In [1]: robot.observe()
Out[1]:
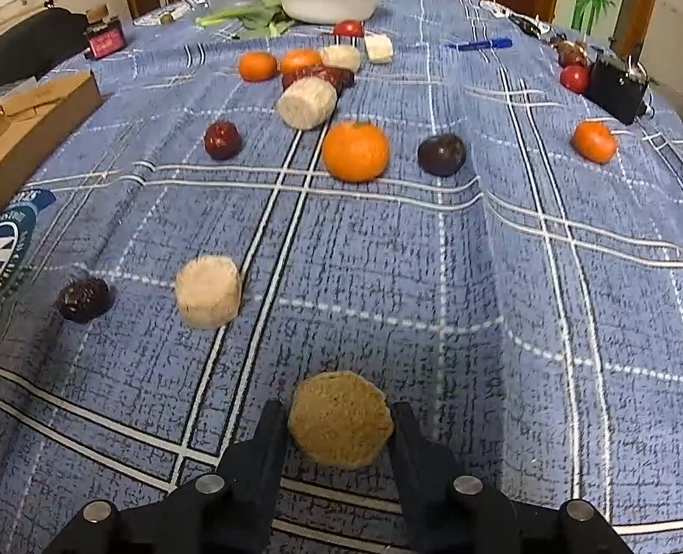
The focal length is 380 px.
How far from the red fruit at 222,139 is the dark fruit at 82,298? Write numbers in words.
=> Twelve centimetres
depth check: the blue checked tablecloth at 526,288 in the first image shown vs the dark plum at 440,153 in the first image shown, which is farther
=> The dark plum
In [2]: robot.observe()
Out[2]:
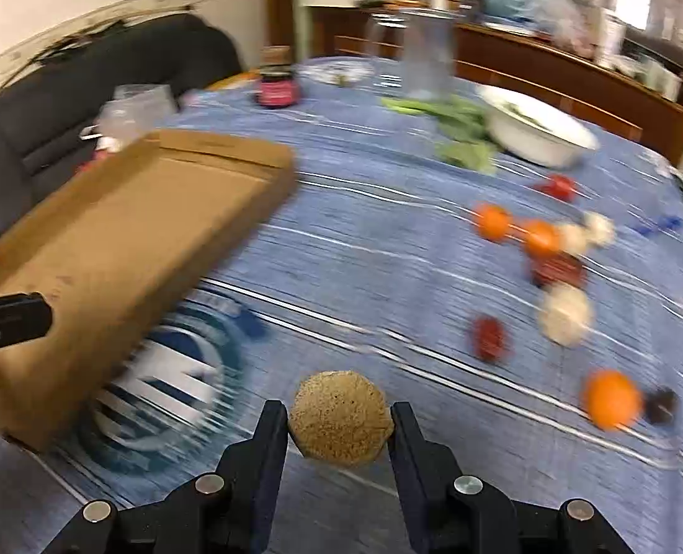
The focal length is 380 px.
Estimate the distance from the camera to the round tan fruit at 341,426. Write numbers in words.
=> Ten centimetres
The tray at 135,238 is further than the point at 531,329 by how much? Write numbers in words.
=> Six centimetres
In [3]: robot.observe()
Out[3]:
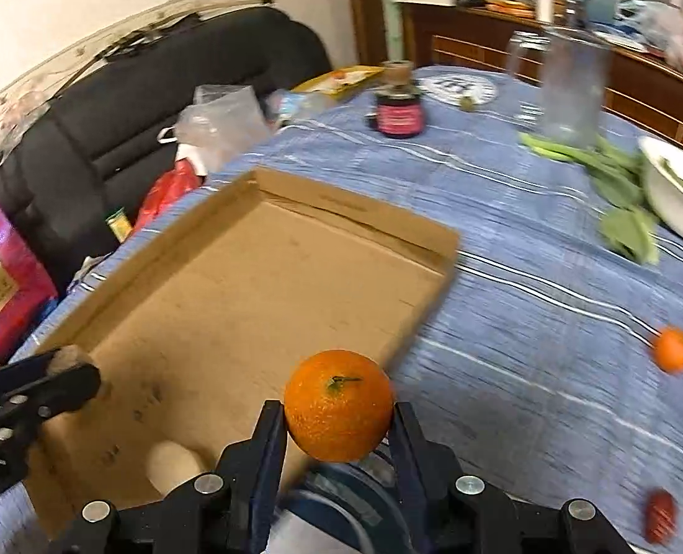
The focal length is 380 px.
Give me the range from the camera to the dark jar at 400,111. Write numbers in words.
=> Forty centimetres
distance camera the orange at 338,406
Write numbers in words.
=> Ten centimetres
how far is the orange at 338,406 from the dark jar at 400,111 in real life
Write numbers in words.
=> Thirty-eight centimetres
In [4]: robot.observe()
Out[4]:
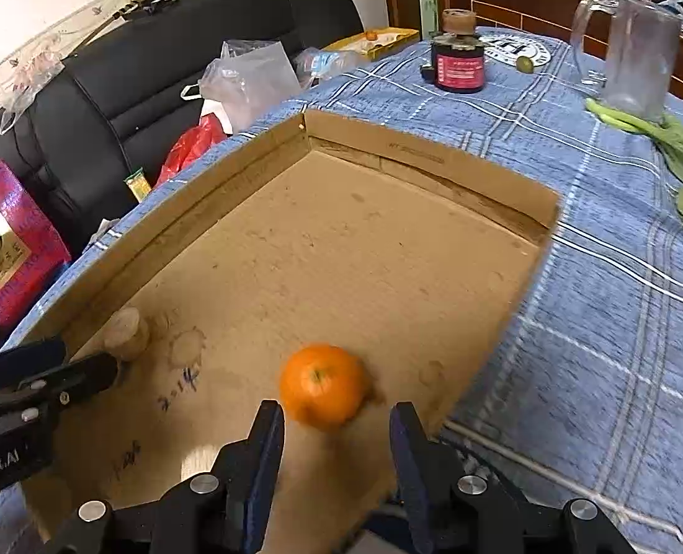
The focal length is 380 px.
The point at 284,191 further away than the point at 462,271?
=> Yes
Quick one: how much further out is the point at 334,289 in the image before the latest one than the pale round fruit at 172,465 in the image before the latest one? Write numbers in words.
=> Ten centimetres
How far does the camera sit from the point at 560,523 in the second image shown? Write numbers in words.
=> Six centimetres
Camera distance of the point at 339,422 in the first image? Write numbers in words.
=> Ten centimetres
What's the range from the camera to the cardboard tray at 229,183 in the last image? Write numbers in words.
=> Twenty-six centimetres
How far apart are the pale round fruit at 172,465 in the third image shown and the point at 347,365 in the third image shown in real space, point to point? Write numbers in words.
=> Twelve centimetres
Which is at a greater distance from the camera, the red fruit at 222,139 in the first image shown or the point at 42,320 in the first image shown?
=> The red fruit at 222,139 in the first image shown
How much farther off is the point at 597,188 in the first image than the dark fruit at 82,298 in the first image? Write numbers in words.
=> Six centimetres
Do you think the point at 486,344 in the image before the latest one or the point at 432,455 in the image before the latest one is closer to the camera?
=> The point at 432,455 in the image before the latest one
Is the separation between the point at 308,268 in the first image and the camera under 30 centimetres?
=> Yes
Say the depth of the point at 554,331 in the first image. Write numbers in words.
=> Fifteen centimetres
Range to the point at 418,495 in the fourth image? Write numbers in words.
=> Seven centimetres
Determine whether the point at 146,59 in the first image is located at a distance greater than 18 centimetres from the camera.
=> Yes
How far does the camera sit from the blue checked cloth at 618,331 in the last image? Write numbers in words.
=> Seventeen centimetres
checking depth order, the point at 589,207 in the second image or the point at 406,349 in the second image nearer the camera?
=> The point at 406,349 in the second image
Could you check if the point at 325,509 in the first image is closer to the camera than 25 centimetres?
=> Yes
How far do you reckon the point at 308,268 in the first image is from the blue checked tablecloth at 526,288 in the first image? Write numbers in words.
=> Ten centimetres
